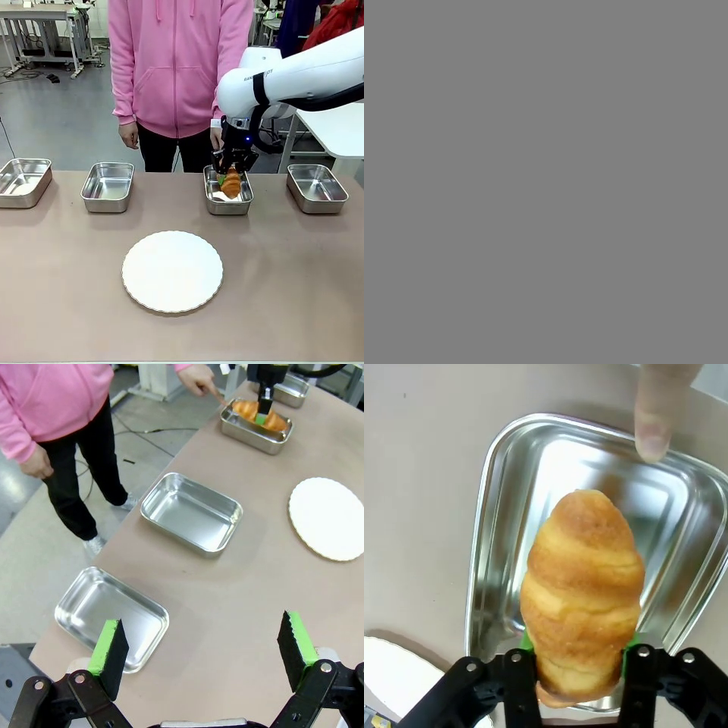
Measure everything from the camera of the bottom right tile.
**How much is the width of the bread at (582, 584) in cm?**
4.6cm

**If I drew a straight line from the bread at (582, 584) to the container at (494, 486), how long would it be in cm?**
7.0cm

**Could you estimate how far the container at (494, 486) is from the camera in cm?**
13.7cm

